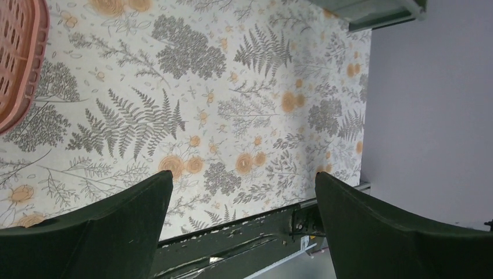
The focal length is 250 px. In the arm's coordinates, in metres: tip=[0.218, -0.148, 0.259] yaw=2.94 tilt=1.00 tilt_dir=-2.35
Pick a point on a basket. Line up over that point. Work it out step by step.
Basket: at (24, 20)
Where the gripper would land: (125, 142)
Offset right in the image ~ -0.095 m
Offset up in the image ~ 0.132 m
Image right, in the arm's axes = (cos(yaw), sin(yaw)) = (cos(2.94), sin(2.94)) = (-0.980, 0.200)
Image up, in the arm's axes = (-sin(yaw), cos(yaw)) = (-0.200, -0.980)
Move = offset right * image right + offset up * image up = -0.095 * (-0.980, 0.200) + 0.132 * (-0.200, -0.980) = (0.067, -0.148) m
Target = tip + move = (0.218, -0.148) + (0.067, -0.148) = (0.285, -0.296) m
Length of the move = sqrt(0.067**2 + (-0.148)**2) = 0.162 m
Lined up to begin with (within 0.02 m)? 0.162 >= 0.02, so no
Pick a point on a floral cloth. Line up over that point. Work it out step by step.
Floral cloth: at (207, 89)
Where the gripper would land: (125, 142)
Offset right in the image ~ 0.130 m
Offset up in the image ~ 0.081 m
Image right, in the arm's axes = (cos(yaw), sin(yaw)) = (cos(2.94), sin(2.94)) = (-0.980, 0.200)
Image up, in the arm's axes = (-sin(yaw), cos(yaw)) = (-0.200, -0.980)
Move = offset right * image right + offset up * image up = 0.130 * (-0.980, 0.200) + 0.081 * (-0.200, -0.980) = (-0.144, -0.053) m
Target = tip + move = (0.218, -0.148) + (-0.144, -0.053) = (0.074, -0.201) m
Length of the move = sqrt((-0.144)**2 + (-0.053)**2) = 0.153 m
Lined up to begin with (within 0.02 m)? 0.153 >= 0.02, so no
